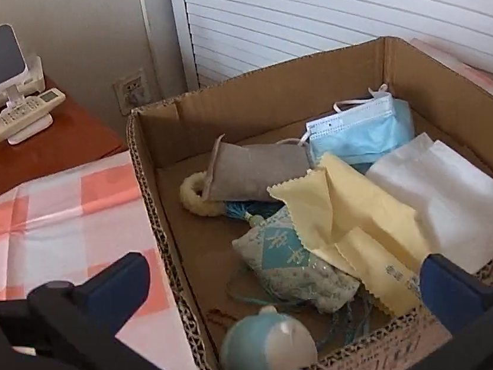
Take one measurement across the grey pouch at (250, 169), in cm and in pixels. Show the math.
True size ≈ 7.4 cm
Opposite edges: (207, 168), (305, 172)
Size in the image = √((305 - 207)² + (172 - 168)²) = 98 px
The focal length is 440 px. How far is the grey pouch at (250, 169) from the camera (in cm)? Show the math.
Depth = focal length · true size / size in the image = 440 · 7.4 / 98 = 33.2 cm
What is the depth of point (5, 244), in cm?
32.0
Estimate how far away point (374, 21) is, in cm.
60.4
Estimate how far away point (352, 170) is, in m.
0.306
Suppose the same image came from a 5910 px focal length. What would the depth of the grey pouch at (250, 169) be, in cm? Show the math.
Depth = focal length · true size / size in the image = 5910 · 7.4 / 98 = 446.3 cm
